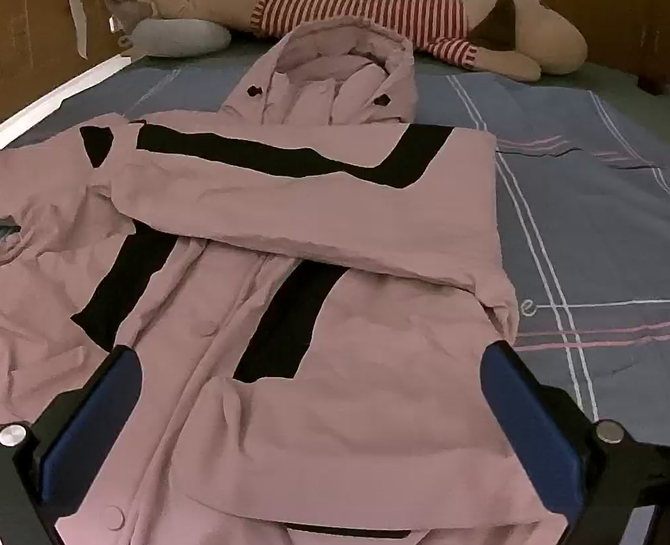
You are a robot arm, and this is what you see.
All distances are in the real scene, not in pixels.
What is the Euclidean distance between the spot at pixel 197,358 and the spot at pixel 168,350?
0.023m
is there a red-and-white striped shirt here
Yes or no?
yes
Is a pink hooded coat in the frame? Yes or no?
yes
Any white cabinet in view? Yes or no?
no
